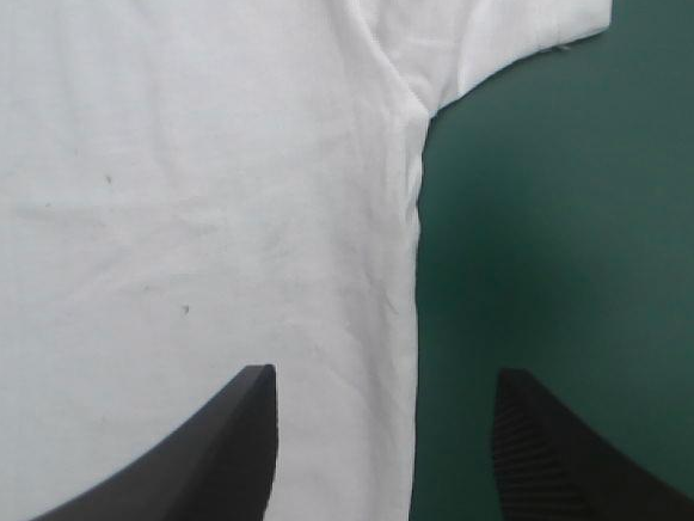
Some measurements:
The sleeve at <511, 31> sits 12.5 cm from the gripper's fingertips.
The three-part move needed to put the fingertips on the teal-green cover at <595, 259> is 6.8 cm right, 0.4 cm up and 7.5 cm forward.
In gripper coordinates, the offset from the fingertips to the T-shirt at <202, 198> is 6.3 cm left, 1.9 cm up and 9.6 cm forward.
